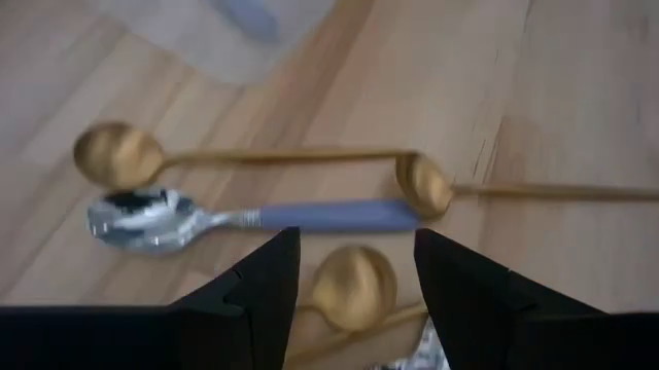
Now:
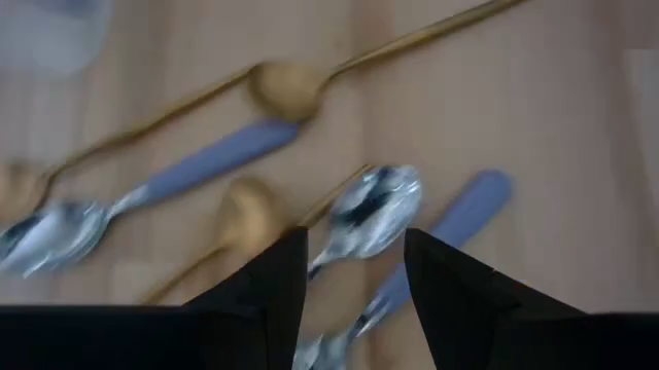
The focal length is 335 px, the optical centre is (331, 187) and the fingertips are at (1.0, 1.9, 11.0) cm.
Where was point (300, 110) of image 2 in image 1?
[429, 208]
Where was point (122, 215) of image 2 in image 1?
[219, 227]
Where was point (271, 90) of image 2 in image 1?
[415, 180]
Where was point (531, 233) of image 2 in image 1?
out of view
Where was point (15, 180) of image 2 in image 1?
[142, 150]
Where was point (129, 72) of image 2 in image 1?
[279, 105]
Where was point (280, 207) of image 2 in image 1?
[387, 292]
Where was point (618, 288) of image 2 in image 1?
out of view
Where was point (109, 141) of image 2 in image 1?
[236, 155]
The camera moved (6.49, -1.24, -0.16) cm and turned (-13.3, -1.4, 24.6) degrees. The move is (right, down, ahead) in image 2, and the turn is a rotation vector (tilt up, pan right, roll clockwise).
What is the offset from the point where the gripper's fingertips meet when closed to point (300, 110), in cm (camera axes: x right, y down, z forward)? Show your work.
Same point in image 1: (429, 208)
Lens distortion: small
Without the rotation = (429, 208) rotated by (13.3, 1.4, -24.6) degrees = (424, 86)
Parallax in x = 424 - 300 = 124 px
Pixels from centre = 424 - 331 = 93 px
Depth = (focal length · move right - pixels from centre · move ahead) / parallax = (335 · 6.49 - 93 · (-0.16)) / 124 = (2174.15 - (-14.88)) / 124 = 2189.03 / 124 = 17.7 cm
Right of the camera = (x - centre x) · depth / focal length = (300 - 331) · 17.7 / 335 = -1.6 cm
Down from the camera = (y - centre y) · depth / focal length = (110 - 187) · 17.7 / 335 = -4.1 cm
Offset = (right, down, depth) - fingertips = (-1.6, -4.1, 17.7) - (1.0, 1.9, 11.0) = (-2.6, -6.0, 6.7) cm
Would the fingertips close on that exact spot? no
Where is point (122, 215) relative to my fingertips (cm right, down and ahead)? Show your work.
Same point in image 1: (219, 227)
Lens distortion: small
Without the rotation = (219, 227) rotated by (13.3, 1.4, -24.6) degrees = (239, 192)
Parallax in x = 239 - 122 = 117 px
Pixels from centre = 239 - 331 = -92 px
Depth = (focal length · move right - pixels from centre · move ahead) / parallax = (335 · 6.49 - (-92) · (-0.16)) / 117 = (2174.15 - 14.72) / 117 = 2159.43 / 117 = 18.5 cm
Right of the camera ≈ -11.7 cm
Down from the camera ≈ 1.5 cm
Offset = (right, down, depth) - fingertips = (-11.7, 1.5, 18.5) - (1.0, 1.9, 11.0) = (-12.7, -0.4, 7.5) cm
Would the fingertips close on that exact spot? no
